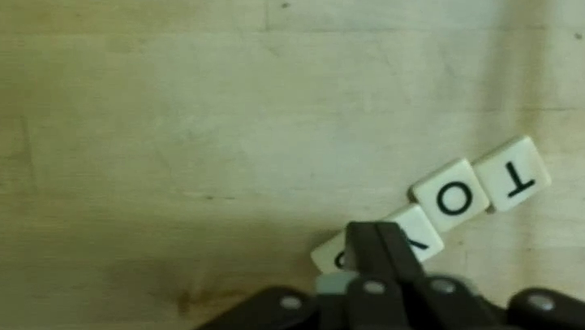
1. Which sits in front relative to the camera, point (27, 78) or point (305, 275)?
That would be point (27, 78).
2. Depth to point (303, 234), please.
Approximately 0.188 metres.
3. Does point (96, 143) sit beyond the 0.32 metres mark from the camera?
No
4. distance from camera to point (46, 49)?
0.160 metres or so.
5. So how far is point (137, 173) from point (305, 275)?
Looks like 0.063 metres.
